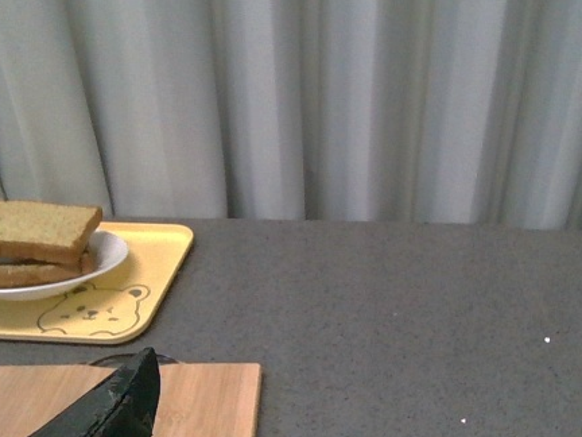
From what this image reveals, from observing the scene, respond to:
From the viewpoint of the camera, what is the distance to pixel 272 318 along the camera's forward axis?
56.4 cm

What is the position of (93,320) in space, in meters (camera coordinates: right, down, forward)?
(-0.205, 0.107, 0.568)

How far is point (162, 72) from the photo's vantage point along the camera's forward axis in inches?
26.15

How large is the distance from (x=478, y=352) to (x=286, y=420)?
0.654 ft

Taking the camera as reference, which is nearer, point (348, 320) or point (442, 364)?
point (442, 364)

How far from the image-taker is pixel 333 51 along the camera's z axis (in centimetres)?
68.3

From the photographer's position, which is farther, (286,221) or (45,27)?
(286,221)

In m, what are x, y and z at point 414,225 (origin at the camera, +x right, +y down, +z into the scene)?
(0.172, 0.011, 0.741)

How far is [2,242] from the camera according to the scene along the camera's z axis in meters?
0.571

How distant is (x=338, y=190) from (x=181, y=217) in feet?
0.752

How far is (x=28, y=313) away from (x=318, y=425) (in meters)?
0.347

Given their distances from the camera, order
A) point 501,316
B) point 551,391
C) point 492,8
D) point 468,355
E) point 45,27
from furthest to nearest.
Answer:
point 45,27 > point 492,8 > point 501,316 > point 468,355 > point 551,391

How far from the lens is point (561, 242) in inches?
27.02

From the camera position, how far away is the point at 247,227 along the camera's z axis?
753 millimetres

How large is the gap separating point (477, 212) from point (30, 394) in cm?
58.1

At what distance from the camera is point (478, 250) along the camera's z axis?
2.223ft

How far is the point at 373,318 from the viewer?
556mm

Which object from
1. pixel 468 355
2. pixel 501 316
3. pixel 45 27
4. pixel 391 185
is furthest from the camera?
pixel 391 185

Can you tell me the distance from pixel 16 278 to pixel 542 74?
0.654m

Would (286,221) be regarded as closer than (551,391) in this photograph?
No

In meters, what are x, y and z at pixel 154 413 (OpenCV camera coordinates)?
(-0.025, 0.036, 0.098)

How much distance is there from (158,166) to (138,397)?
0.675 m

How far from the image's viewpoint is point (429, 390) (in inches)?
18.12
